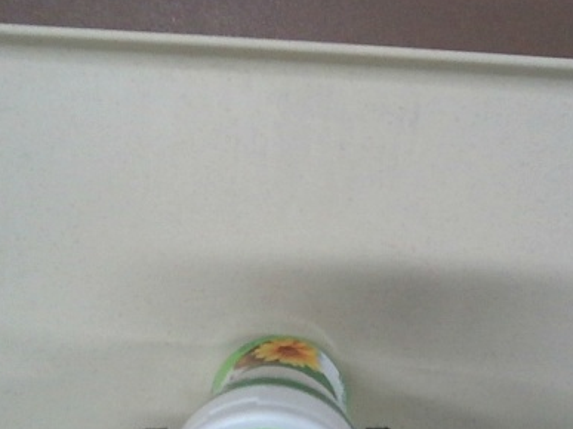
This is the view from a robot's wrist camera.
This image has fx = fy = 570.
> how far apart the spot at 270,386 and the spot at 295,348
Report lengths in centimeters.
5.4
> Work out how far the spot at 62,354 is from the camera's viewpoint. Report lengths in centimeters.
22.2
> Depth to the spot at 270,386, please. Report lengths in centimeters.
14.5
> depth from camera for the spot at 504,96
Report lengths in centimeters.
20.7
> Work out how far the spot at 456,114 is from the camera's viewpoint. Report lengths in centimeters.
20.9
